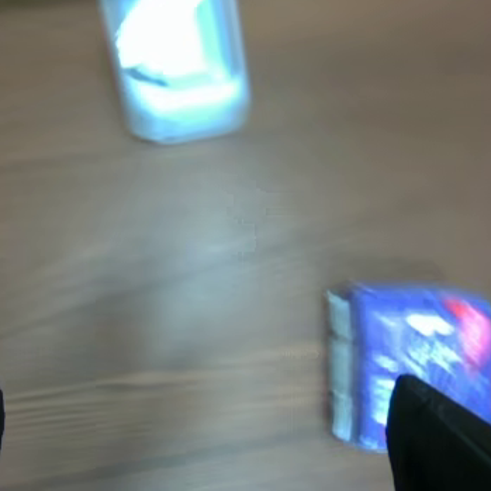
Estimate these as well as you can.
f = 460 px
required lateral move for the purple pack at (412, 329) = right
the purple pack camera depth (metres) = 0.374
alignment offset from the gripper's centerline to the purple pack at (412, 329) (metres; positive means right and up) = 0.185, -0.160
